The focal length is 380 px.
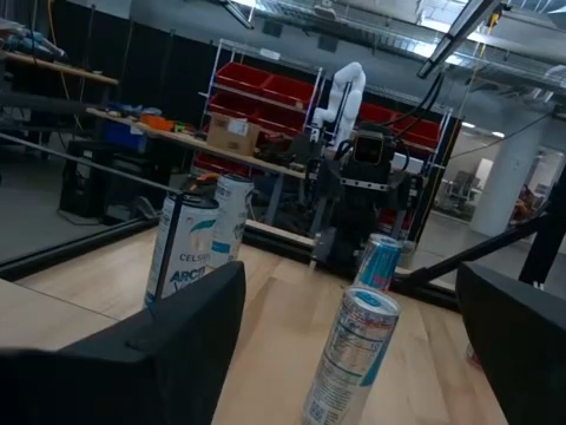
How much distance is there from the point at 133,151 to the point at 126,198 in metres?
0.44

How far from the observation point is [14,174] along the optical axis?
3.68 meters

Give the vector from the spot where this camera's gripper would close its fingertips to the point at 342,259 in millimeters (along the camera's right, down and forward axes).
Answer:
(99, 74, 652)

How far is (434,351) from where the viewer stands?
0.55 m

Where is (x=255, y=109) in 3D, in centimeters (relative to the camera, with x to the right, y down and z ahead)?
(-31.1, -121.1, 455.8)

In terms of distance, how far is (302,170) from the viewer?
304.9 centimetres

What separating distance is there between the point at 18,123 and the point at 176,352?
436.4cm

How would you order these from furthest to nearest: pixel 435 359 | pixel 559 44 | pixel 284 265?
pixel 559 44
pixel 284 265
pixel 435 359

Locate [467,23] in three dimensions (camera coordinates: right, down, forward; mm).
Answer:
(1701, -1746, 3351)

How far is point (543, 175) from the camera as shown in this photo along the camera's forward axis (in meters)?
4.41

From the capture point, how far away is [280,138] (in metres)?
3.31

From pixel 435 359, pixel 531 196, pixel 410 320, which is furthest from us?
pixel 531 196

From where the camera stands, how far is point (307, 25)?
15.442 feet

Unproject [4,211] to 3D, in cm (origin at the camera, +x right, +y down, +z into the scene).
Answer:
(-191.5, -0.2, 283.5)

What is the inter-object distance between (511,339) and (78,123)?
4.43m

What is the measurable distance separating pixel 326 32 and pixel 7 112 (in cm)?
340.8

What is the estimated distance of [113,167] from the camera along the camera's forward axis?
10.074 feet

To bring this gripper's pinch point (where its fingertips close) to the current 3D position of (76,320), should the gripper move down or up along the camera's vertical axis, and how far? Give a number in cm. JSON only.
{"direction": "down", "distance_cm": 7.5}

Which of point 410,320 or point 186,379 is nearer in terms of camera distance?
point 186,379

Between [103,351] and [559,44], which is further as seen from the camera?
[559,44]

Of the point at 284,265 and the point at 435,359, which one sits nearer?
the point at 435,359

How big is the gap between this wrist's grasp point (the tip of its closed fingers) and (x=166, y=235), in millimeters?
260

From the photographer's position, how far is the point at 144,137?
3377 millimetres

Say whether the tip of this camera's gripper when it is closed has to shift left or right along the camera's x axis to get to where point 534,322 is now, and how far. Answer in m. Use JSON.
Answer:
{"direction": "right", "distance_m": 0.028}

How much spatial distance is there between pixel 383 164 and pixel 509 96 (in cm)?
485.4

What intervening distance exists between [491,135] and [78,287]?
16.591 feet

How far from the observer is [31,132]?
3.81m
